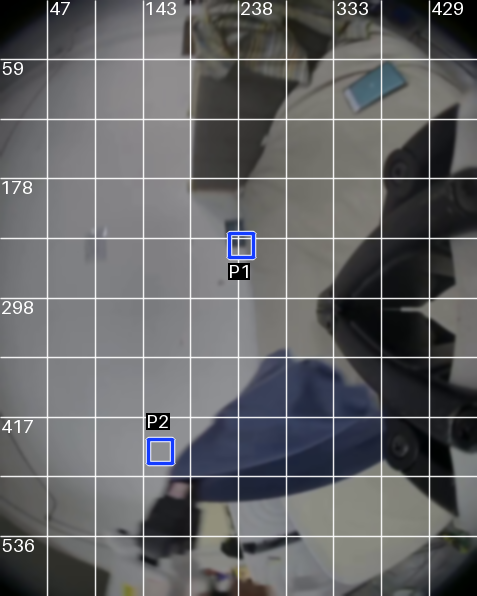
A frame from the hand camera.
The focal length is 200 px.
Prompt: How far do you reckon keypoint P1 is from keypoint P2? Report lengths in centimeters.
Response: 161.2 cm

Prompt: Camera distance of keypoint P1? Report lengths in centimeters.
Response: 122.6 cm

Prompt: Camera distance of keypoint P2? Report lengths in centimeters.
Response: 110.0 cm

